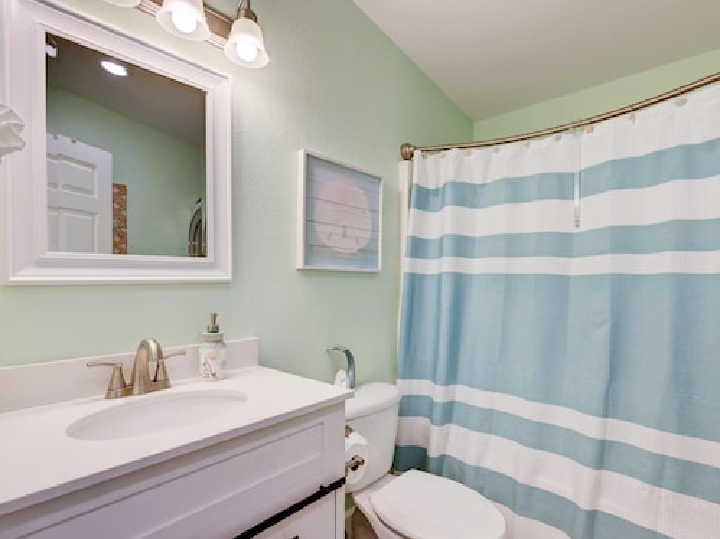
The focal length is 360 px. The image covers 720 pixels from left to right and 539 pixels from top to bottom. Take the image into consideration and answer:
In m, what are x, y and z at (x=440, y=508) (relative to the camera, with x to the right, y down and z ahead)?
(0.28, 0.83, 1.19)

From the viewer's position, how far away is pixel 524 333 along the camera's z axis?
4.75 ft

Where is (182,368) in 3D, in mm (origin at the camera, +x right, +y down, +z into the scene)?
(-506, 288, 1076)

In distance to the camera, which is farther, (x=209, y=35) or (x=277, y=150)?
(x=277, y=150)

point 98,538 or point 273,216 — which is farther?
point 273,216

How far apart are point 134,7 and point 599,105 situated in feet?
6.62

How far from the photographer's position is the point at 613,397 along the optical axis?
1193 millimetres

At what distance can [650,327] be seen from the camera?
44.7 inches

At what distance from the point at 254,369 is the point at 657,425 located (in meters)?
1.34

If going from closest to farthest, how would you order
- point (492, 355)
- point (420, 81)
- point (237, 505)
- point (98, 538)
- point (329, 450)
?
1. point (98, 538)
2. point (237, 505)
3. point (329, 450)
4. point (492, 355)
5. point (420, 81)

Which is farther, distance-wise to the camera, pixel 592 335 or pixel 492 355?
pixel 492 355

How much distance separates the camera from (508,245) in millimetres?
1523

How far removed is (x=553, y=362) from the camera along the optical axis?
53.8 inches

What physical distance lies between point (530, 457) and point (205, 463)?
4.14 feet

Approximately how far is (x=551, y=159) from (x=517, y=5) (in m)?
0.64

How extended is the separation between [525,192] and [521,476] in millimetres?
1181

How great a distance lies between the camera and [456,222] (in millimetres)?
1677

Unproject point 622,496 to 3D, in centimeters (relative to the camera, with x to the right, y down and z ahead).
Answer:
(91, 79, 114)

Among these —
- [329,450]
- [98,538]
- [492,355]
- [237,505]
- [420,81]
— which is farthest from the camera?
[420,81]

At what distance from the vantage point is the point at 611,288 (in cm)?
122

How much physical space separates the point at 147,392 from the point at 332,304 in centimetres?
73

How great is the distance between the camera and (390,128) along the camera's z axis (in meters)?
1.78

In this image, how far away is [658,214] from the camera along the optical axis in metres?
1.15
